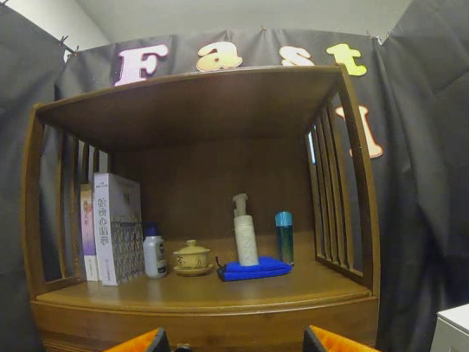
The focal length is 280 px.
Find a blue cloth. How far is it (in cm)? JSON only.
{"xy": [234, 272], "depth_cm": 52.1}
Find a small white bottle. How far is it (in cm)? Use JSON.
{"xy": [153, 242], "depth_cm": 56.9}
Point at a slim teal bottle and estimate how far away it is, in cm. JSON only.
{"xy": [284, 223], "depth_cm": 59.2}
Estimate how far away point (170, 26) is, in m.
2.344
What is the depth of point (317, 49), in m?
1.244
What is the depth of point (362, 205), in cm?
35.3
